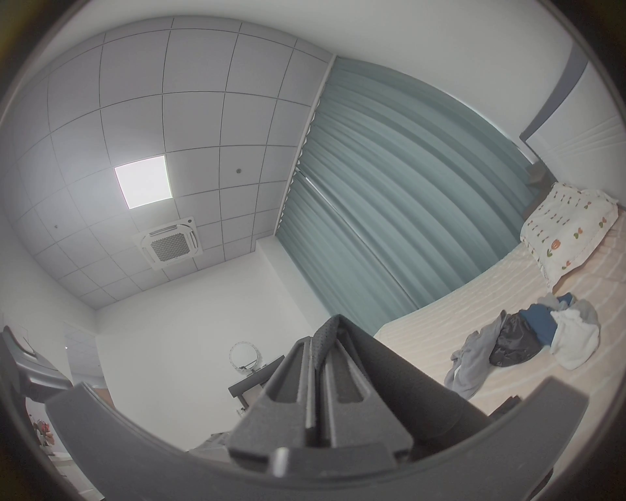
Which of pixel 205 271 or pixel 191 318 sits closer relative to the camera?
pixel 191 318

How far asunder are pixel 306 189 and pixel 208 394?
11.918 feet

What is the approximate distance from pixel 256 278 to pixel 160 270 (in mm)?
1851

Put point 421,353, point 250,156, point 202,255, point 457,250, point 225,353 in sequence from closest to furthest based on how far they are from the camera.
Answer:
1. point 421,353
2. point 457,250
3. point 250,156
4. point 225,353
5. point 202,255

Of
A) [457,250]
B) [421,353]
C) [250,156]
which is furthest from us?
[250,156]

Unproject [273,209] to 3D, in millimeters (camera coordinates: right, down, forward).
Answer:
(-727, -775, 3056)

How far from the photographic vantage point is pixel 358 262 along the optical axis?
7.097 feet

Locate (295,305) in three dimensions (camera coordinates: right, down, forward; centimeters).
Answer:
(-31.2, 99.1, 298.4)

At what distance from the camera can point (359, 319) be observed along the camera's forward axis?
2.460 m

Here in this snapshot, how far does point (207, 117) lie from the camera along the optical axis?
1.236 m

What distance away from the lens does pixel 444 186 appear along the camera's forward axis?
1148 mm

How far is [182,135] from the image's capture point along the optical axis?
121.6 centimetres

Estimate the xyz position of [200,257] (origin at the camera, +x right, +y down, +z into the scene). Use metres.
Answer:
(-2.075, 0.116, 2.788)

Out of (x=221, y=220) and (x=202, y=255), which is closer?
(x=221, y=220)

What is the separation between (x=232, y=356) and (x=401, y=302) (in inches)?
106.82

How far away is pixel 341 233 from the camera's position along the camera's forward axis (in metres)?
2.230

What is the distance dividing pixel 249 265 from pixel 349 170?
2.715 m

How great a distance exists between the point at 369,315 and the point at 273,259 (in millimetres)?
2075

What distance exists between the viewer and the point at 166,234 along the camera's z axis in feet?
6.297

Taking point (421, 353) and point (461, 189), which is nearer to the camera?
point (421, 353)

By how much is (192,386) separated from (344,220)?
349.7cm

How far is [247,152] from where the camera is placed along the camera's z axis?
1864 millimetres

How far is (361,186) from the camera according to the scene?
177.8 centimetres
